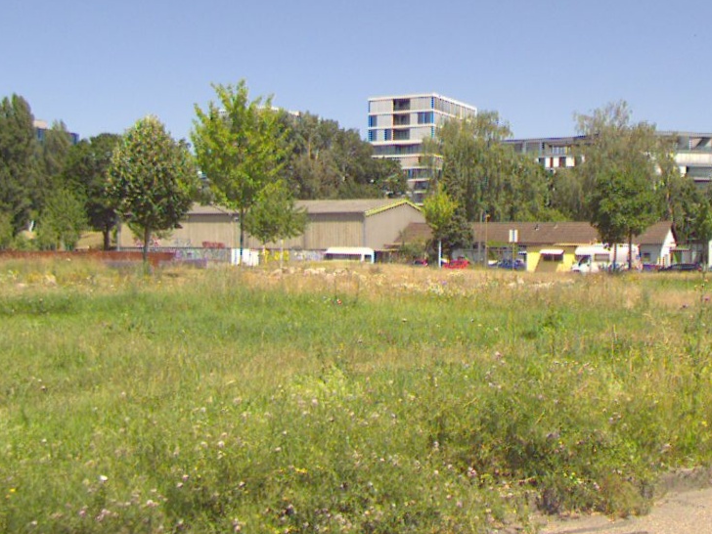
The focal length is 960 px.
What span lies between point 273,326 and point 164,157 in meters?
34.3

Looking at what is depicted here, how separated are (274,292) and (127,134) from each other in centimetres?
2944

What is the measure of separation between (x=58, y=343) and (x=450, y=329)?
20.0 ft

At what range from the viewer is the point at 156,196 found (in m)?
47.8

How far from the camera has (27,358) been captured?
33.3ft

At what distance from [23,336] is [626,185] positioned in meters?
40.7

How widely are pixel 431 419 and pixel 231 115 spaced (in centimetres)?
2902

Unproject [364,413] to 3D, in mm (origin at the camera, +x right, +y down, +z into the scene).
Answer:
(52, 814, 5575)

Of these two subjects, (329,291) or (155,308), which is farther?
(329,291)

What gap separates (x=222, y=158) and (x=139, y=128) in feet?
53.9

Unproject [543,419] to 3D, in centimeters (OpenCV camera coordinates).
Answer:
(117, 91, 598)

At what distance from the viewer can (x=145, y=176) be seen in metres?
47.6

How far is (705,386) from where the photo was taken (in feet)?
23.6

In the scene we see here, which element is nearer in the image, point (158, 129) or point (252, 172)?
point (252, 172)

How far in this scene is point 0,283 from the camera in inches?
912

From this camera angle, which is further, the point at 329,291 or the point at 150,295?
the point at 329,291

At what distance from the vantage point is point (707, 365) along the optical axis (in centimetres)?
753

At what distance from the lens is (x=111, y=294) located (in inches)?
781

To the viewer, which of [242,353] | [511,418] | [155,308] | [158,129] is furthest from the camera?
[158,129]

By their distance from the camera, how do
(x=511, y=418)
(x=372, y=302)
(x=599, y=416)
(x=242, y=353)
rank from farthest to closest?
1. (x=372, y=302)
2. (x=242, y=353)
3. (x=599, y=416)
4. (x=511, y=418)

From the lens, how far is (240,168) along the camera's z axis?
32.5m

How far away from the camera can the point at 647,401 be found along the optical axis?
695 centimetres

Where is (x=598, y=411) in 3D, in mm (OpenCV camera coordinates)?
(1588, 912, 6294)
